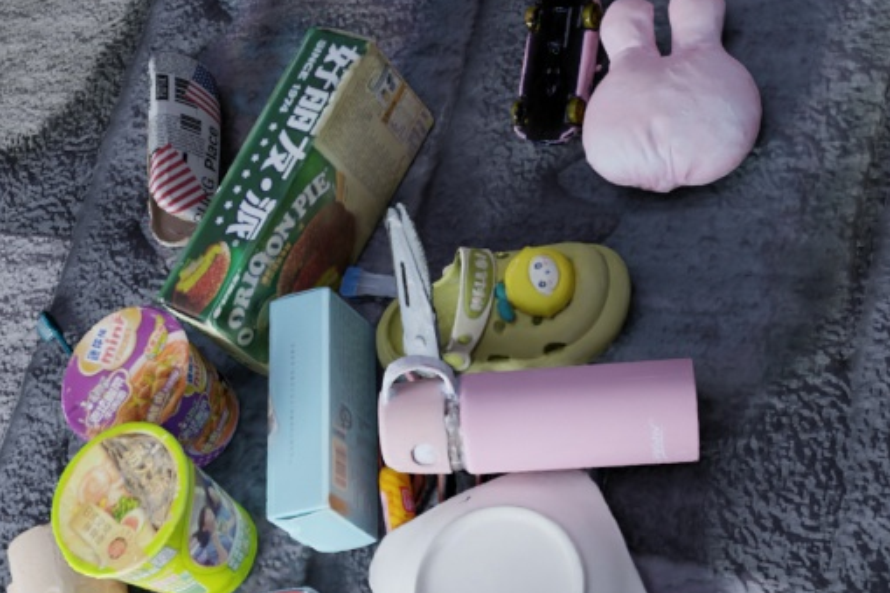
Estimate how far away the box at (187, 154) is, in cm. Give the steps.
Edges: (177, 53), (175, 252)
True span ≈ 16.0 cm
Apparent span = √((177 - 175)² + (252 - 53)²) = 199 px
Focal length ≈ 1600 px
Distance = focal length × true span / apparent span = 1600 × 16.0 / 199 = 128.6 cm
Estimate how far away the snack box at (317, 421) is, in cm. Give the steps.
Edges: (319, 288), (324, 552)
True span ≈ 18.6 cm
Apparent span = √((324 - 319)² + (552 - 288)²) = 264 px
Distance = focal length × true span / apparent span = 1600 × 18.6 / 264 = 112.7 cm
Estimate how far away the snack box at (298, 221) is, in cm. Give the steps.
Edges: (384, 54), (214, 340)
True span ≈ 24.6 cm
Apparent span = √((384 - 214)² + (340 - 54)²) = 333 px
Distance = focal length × true span / apparent span = 1600 × 24.6 / 333 = 118.2 cm
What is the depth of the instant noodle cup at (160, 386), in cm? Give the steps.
Edges: (61, 401), (238, 401)
True span ≈ 13.2 cm
Apparent span = 238 - 61 = 177 px
Distance = focal length × true span / apparent span = 1600 × 13.2 / 177 = 119.3 cm
